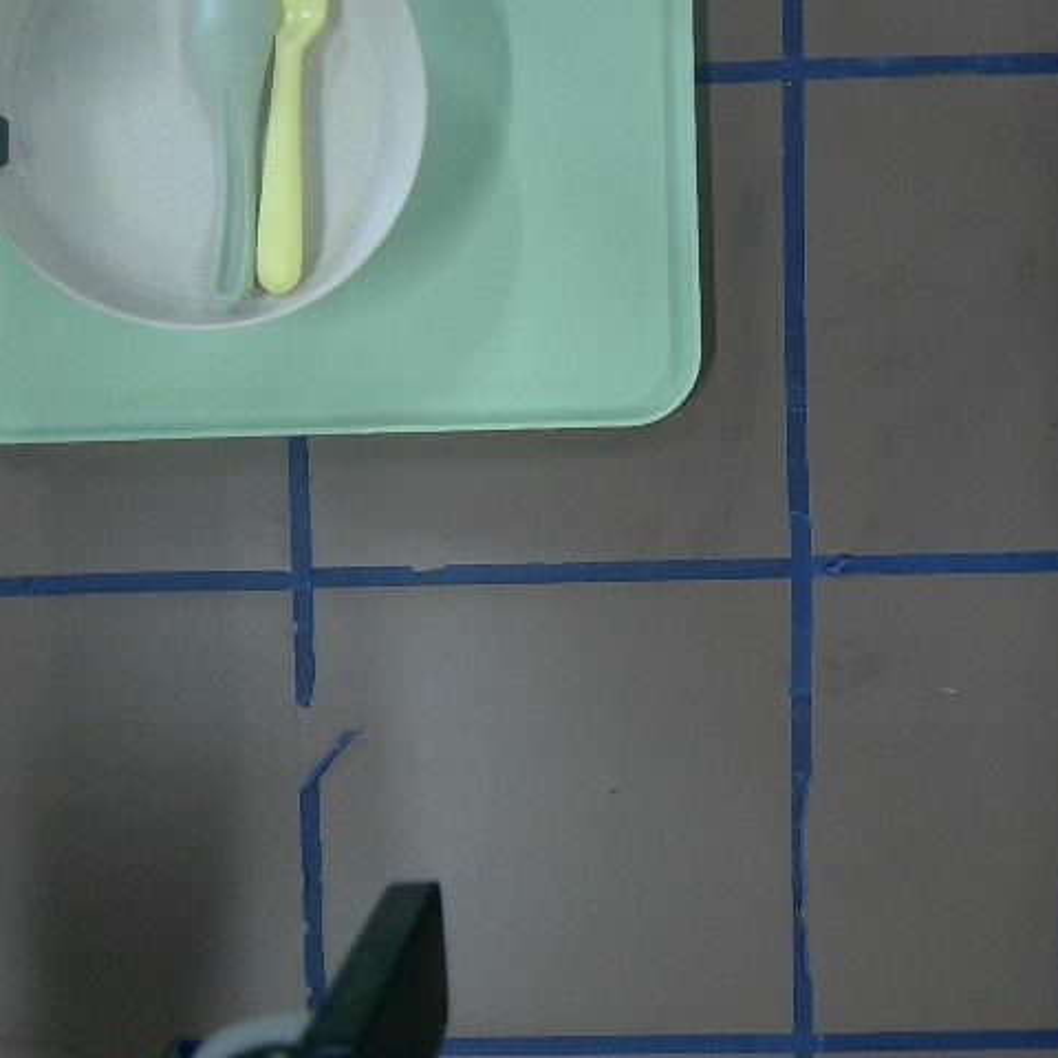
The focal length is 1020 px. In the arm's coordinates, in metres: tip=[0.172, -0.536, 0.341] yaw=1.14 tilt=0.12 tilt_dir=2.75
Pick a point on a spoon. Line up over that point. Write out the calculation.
Spoon: pixel (283, 181)
Spot straight below the gripper: (708, 662)
Error right in the image ≈ -0.191 m
Error up in the image ≈ 0.230 m
Image right, in the arm's axes = (cos(yaw), sin(yaw)) = (cos(1.14), sin(1.14)) = (0.418, 0.909)
Image up, in the arm's axes = (-sin(yaw), cos(yaw)) = (-0.909, 0.418)
Move = error right · image right + error up · image up = -0.191 · (0.418, 0.909) + 0.230 · (-0.909, 0.418) = (-0.289, -0.077) m
New position = tip + move = (0.172, -0.536) + (-0.289, -0.077) = (-0.117, -0.613) m
Length of the move = √((-0.289)² + (-0.077)²) = 0.299 m
Already lined up (within 0.02 m)? 0.299 ≥ 0.02, so no
